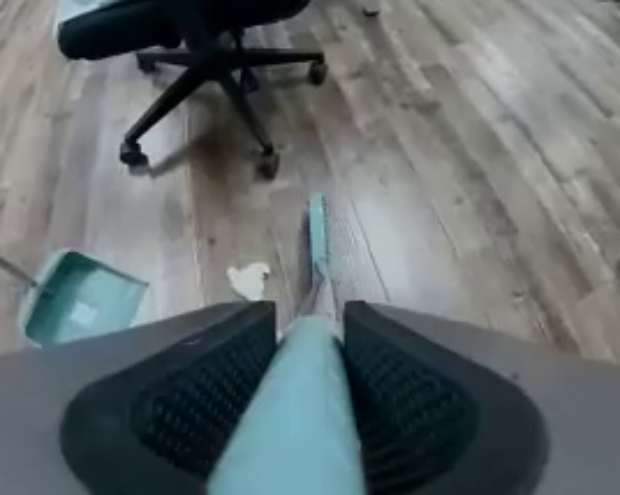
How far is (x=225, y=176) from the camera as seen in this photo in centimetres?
89.8

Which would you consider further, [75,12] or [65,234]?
[65,234]

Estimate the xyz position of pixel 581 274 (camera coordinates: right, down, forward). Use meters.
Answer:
(0.673, 0.107, 0.774)

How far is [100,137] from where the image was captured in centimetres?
95.0

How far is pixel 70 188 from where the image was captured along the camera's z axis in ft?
2.917

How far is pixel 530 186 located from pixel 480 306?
14.97 inches

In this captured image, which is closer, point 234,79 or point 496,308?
point 496,308

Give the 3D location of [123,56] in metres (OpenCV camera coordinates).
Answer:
(-0.723, -0.677, 1.089)

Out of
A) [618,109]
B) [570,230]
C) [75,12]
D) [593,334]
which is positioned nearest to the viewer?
[75,12]

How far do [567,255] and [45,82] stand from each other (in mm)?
1819

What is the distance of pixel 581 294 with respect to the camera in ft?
2.485

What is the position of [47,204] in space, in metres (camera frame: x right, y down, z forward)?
(-0.747, -0.077, 0.872)

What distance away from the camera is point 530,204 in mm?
844

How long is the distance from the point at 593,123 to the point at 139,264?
1434mm

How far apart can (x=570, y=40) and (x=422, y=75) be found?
2.646 ft

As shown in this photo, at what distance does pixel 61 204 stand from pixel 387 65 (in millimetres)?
1104

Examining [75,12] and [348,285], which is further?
[348,285]

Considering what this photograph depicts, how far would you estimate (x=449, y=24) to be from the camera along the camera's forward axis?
1128 mm

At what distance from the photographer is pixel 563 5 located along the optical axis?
1199 mm

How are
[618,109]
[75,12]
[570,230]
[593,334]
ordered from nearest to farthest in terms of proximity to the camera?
[75,12]
[593,334]
[570,230]
[618,109]

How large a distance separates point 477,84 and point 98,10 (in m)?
1.111

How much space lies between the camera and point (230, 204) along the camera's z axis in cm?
86.8

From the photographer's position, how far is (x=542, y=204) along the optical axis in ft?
2.770
